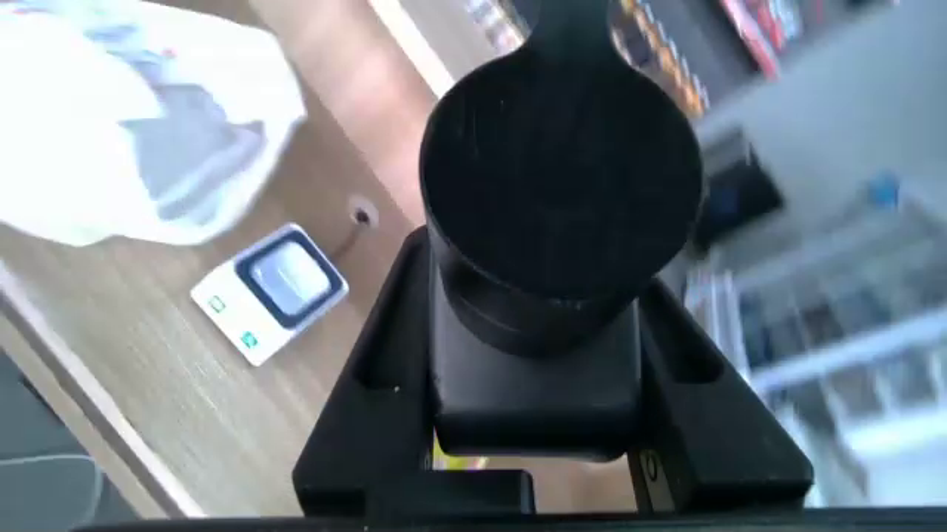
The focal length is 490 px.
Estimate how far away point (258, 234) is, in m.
0.553
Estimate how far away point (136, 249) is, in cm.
44.6
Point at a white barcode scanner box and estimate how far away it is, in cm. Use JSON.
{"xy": [271, 290], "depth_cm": 45.4}
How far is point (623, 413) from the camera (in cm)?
8.0
